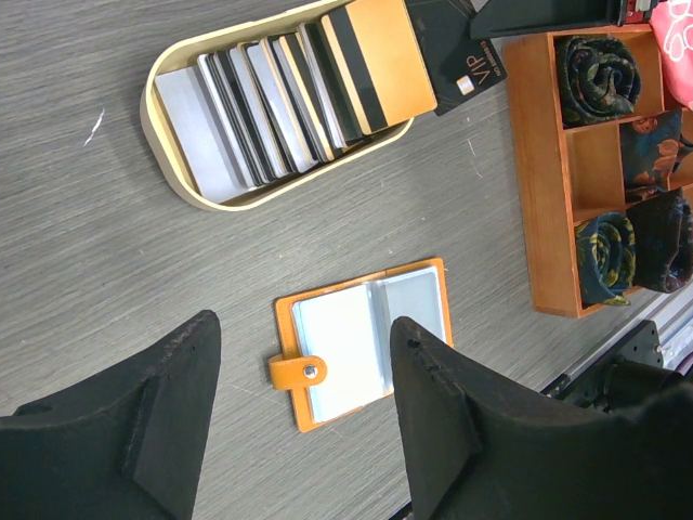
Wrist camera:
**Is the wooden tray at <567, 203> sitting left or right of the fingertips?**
right

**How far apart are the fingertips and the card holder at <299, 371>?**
approx. 0.190 metres

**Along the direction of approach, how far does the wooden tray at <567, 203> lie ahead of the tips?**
approx. 0.225 metres

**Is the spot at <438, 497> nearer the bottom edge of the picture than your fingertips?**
yes

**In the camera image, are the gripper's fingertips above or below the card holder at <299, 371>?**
above

